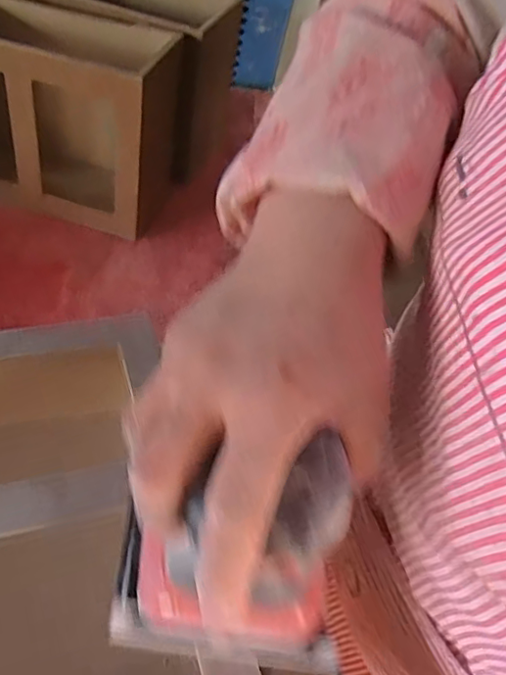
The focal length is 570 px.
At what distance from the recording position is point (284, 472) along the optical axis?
21.4 cm

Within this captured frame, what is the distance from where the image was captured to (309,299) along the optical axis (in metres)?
0.234

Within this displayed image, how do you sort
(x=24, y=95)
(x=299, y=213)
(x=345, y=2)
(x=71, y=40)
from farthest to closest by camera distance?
1. (x=71, y=40)
2. (x=24, y=95)
3. (x=345, y=2)
4. (x=299, y=213)

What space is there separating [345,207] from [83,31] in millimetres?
537

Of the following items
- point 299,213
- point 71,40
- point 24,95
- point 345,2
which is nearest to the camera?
point 299,213

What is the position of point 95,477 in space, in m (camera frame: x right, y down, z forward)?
(-0.097, 0.085, 0.346)

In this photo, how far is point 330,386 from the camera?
8.85 inches

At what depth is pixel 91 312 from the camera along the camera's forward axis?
1.907 feet

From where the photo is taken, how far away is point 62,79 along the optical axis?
1.785ft

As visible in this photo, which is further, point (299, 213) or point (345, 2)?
point (345, 2)

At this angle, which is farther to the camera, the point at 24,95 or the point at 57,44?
the point at 57,44

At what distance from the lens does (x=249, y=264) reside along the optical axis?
258mm

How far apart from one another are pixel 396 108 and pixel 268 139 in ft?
0.187

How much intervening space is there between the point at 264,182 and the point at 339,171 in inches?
1.31

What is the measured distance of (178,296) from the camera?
0.604m

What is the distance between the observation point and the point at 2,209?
2.169ft

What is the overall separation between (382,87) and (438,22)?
61 millimetres

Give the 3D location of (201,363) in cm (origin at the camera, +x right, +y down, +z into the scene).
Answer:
(-2.1, 1.0, 22.9)

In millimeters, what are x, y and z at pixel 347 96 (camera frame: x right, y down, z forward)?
(42, -110, 264)

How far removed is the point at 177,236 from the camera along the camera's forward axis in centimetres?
67.3

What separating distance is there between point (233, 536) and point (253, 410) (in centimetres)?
4.4

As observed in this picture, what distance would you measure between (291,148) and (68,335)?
23.6 centimetres

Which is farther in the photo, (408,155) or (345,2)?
(345,2)
